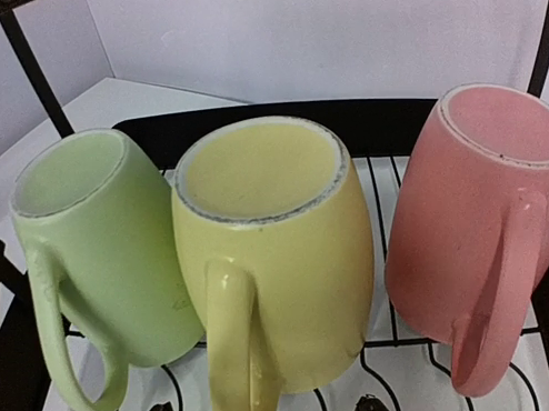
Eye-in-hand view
> Taking horizontal pixel position as a number rising toward the right, does the pink mug at (482, 210) score higher than the light green mug at (90, 202)?
yes
> A box must be placed so both the pink mug at (482, 210) and the light green mug at (90, 202) are to its left in the image. Which one should it sit just beside, the pink mug at (482, 210) or the light green mug at (90, 202)?
the pink mug
